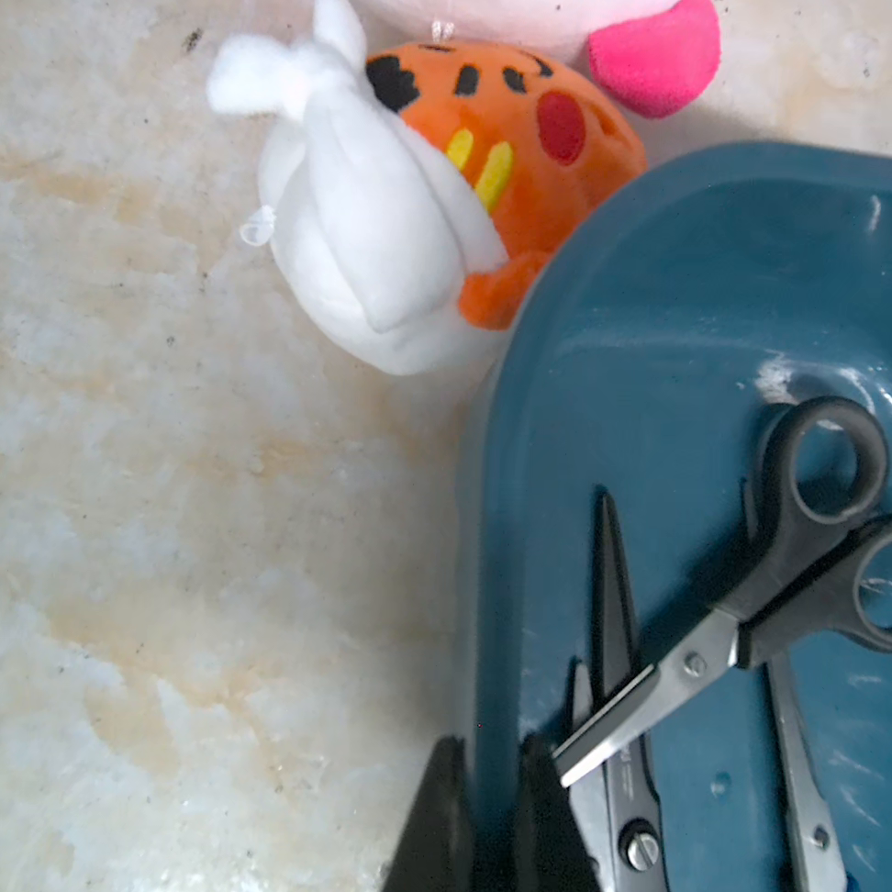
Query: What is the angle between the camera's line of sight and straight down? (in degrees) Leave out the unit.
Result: 9
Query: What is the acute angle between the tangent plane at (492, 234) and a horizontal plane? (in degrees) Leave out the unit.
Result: 17
